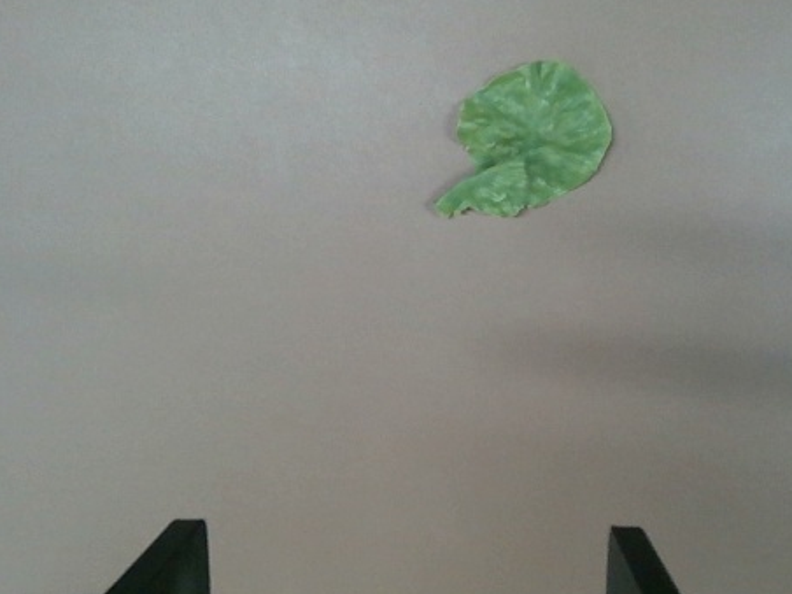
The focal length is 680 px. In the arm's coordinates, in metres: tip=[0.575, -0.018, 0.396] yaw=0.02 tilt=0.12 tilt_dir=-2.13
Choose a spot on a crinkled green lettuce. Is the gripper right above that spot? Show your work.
Crinkled green lettuce: pixel (535, 128)
Going straight down, the gripper lands at: (472, 285)
Offset right in the image ≈ 0.050 m
Offset up in the image ≈ 0.124 m
Image right, in the arm's axes = (cos(yaw), sin(yaw)) = (cos(0.02), sin(0.02)) = (1.000, 0.020)
Image up, in the arm's axes = (-sin(yaw), cos(yaw)) = (-0.020, 1.000)
Move = offset right × image right + offset up × image up = 0.050 × (1.000, 0.020) + 0.124 × (-0.020, 1.000) = (0.048, 0.125) m
Goal = tip + move = (0.575, -0.018) + (0.048, 0.125) = (0.623, 0.107) m
Distance to move = √(0.048² + 0.125²) = 0.134 m
Lined up (within 0.02 m)? 0.134 ≥ 0.02, so no
